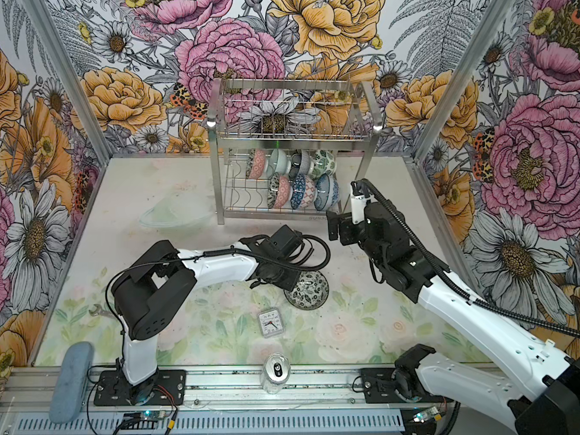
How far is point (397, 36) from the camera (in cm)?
94.0
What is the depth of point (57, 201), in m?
0.96
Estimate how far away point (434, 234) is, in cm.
103.0
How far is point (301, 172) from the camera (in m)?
1.05
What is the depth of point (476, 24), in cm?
91.3
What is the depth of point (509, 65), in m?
0.85
